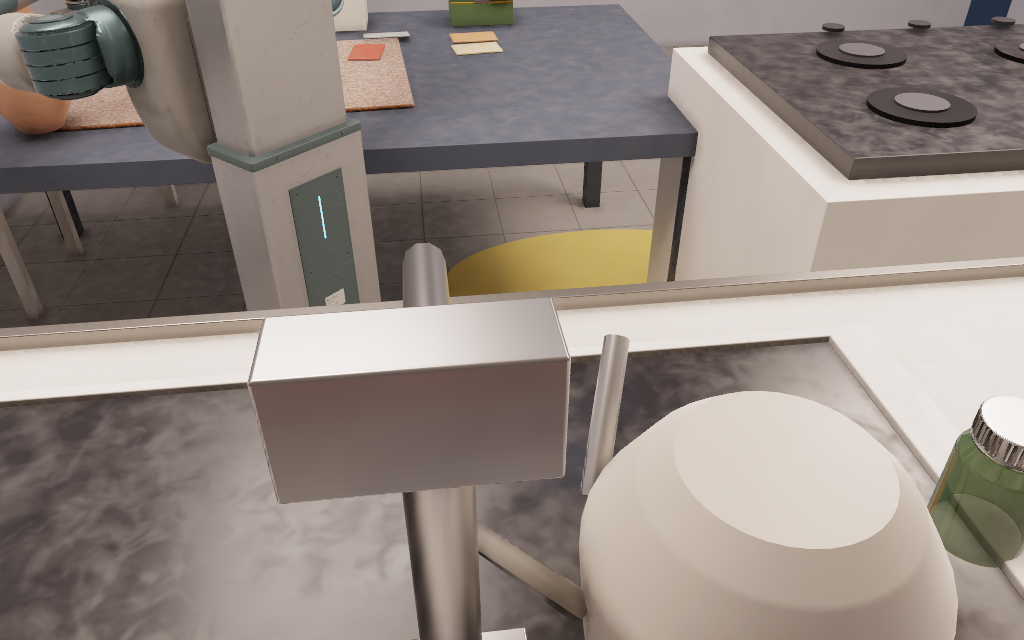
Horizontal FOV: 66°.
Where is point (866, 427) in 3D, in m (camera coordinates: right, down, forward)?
(0.321, 0.097, 0.710)

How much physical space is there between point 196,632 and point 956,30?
210.6cm

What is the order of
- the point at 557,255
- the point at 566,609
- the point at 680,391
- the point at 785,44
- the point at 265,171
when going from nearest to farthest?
the point at 566,609, the point at 680,391, the point at 265,171, the point at 785,44, the point at 557,255

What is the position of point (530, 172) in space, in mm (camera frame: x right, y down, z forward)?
(81, -645, 3432)

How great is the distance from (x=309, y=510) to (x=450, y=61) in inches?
72.70

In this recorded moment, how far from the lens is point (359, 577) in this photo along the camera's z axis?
0.58m

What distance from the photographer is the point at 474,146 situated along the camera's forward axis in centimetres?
175.8

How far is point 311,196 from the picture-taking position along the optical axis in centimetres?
136.3

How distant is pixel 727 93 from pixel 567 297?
986 mm

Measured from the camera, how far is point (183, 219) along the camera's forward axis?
3.08m

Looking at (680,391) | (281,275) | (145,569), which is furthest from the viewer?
(281,275)

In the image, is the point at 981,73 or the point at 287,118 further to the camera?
the point at 981,73

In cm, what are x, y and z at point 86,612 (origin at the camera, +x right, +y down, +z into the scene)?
(-30.2, 20.7, 55.6)

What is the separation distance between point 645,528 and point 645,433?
7.8cm

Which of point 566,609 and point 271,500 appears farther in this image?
point 271,500

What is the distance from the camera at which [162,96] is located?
1253 millimetres

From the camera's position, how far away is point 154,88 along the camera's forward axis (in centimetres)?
125.5

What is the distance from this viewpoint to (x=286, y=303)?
4.618 ft

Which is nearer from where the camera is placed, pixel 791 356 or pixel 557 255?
pixel 791 356

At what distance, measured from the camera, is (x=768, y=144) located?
1447 mm

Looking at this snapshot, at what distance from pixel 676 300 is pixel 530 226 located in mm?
2149

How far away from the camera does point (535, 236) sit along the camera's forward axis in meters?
2.96

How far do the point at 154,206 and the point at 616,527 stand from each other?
3169 mm
